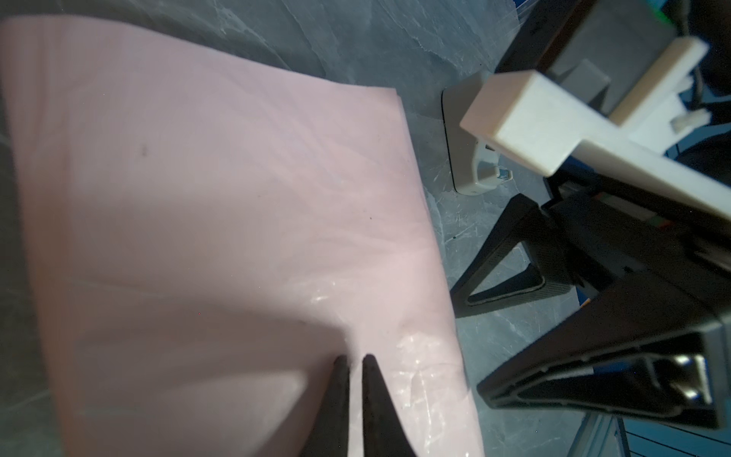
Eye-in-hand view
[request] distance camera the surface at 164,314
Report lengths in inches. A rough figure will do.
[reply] 3 in
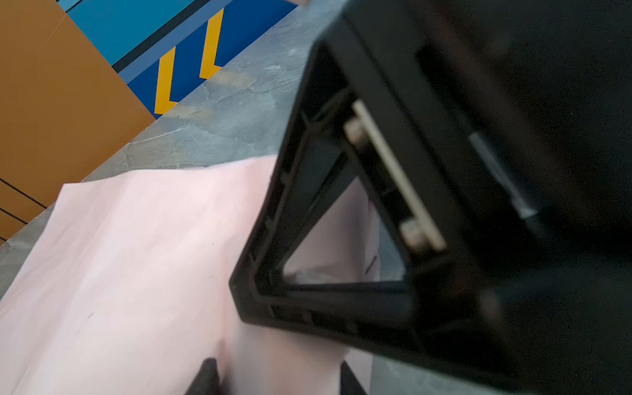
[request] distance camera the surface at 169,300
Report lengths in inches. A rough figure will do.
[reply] 4 in
